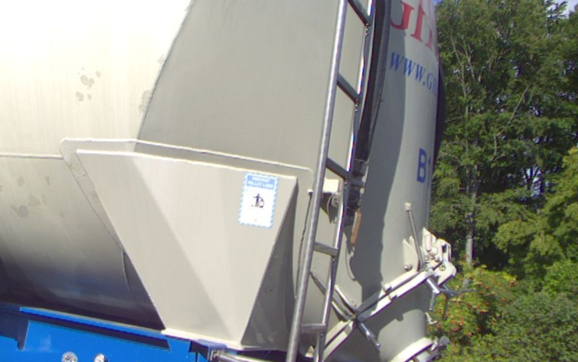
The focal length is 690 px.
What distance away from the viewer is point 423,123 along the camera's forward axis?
3.21 meters

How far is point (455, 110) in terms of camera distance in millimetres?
3376

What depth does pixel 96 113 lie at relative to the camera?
287 cm

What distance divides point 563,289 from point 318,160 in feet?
56.6

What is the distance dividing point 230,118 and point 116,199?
24.5 inches

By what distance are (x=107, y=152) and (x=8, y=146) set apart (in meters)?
0.59

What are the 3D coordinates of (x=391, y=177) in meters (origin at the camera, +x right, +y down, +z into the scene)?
(0.40, -0.01, 2.90)

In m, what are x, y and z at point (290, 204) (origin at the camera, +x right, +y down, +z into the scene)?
(0.00, 0.09, 2.88)

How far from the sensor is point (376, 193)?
116 inches

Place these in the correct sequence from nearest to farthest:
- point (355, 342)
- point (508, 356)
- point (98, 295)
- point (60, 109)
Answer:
1. point (355, 342)
2. point (60, 109)
3. point (98, 295)
4. point (508, 356)

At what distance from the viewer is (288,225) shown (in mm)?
2896

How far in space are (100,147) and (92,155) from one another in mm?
75

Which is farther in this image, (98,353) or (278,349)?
(98,353)

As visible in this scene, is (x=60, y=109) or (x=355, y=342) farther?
(x=60, y=109)

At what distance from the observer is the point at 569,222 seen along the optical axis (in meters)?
29.1

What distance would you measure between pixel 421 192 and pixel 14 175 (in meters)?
1.87

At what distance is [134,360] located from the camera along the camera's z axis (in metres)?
3.24

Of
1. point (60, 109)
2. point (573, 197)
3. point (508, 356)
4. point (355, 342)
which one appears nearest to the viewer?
point (355, 342)

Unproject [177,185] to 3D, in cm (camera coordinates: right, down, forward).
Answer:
(-45, 1, 279)

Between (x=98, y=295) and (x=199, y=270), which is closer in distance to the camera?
(x=199, y=270)

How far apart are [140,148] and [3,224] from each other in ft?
2.70

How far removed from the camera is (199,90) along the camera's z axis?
8.98ft

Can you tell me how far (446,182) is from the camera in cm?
329
